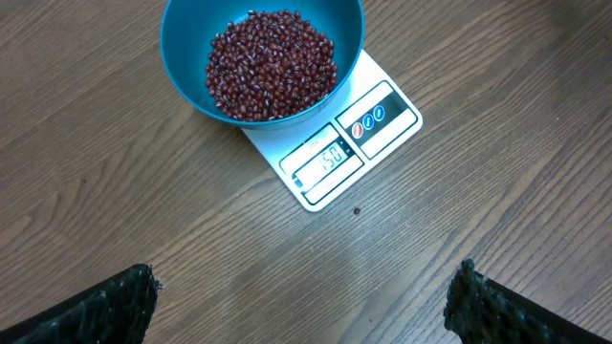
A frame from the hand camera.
Query: vertical gripper-frame offset to the blue bowl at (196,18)? Reply in plain English.
Result: I'd say 3.0 in up.
Query: Which way is the blue bowl, left or right of the gripper jaws? Reply in plain English.
Result: I'm going with left.
Query: Distance, please: fingertips to the white scale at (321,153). Reply in plain English.
Result: Approximately 8.7 in.
